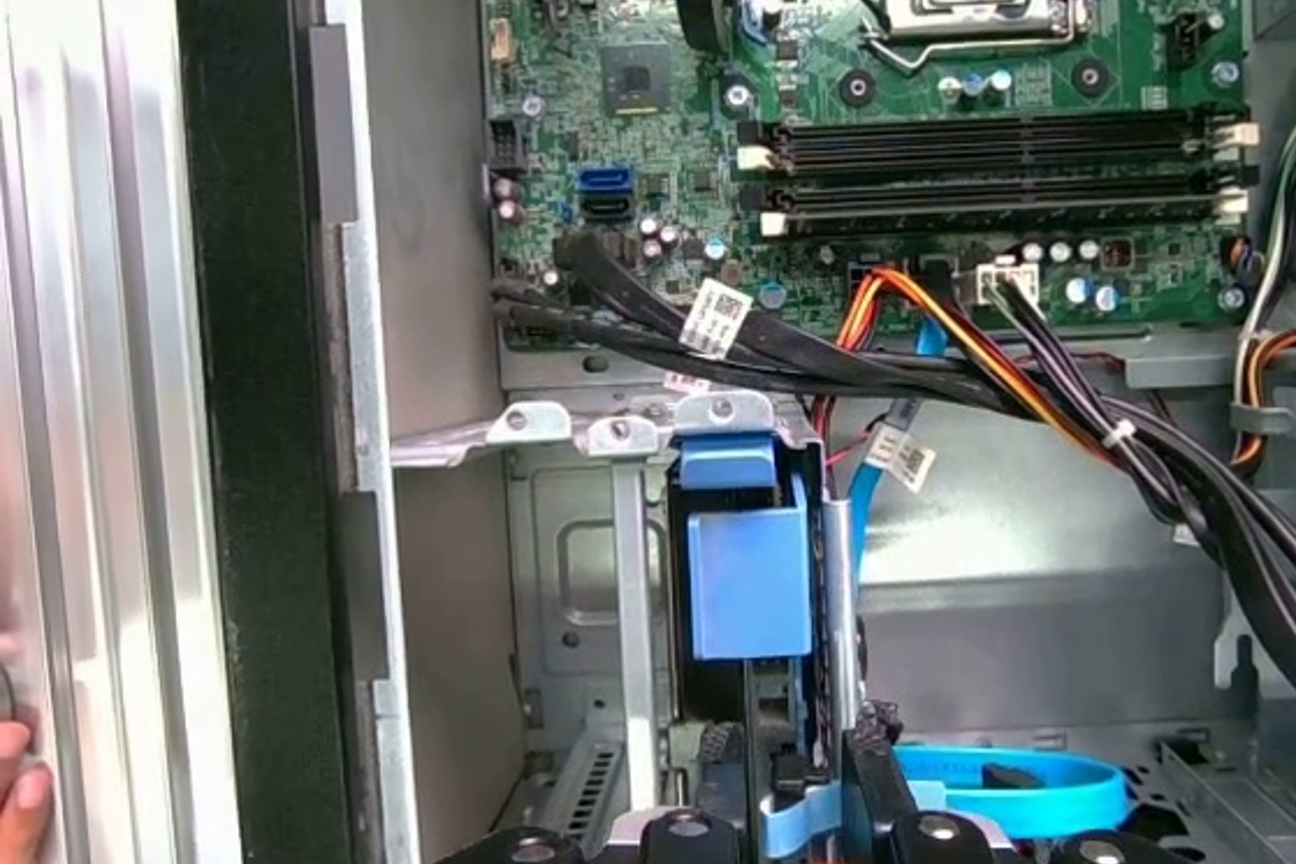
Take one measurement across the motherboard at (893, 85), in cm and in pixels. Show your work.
True size ≈ 24.4 cm
Endpoints: (488, 85), (1243, 85)
Size in pixels = 1243 - 488 = 755 px
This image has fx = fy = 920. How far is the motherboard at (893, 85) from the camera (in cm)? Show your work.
Depth = focal length · true size / size in pixels = 920 · 24.4 / 755 = 29.7 cm
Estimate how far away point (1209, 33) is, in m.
0.290
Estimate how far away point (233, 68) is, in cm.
14.2
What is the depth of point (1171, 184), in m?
0.286
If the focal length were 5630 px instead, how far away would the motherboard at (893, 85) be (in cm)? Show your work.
Depth = focal length · true size / size in pixels = 5630 · 24.4 / 755 = 181.9 cm
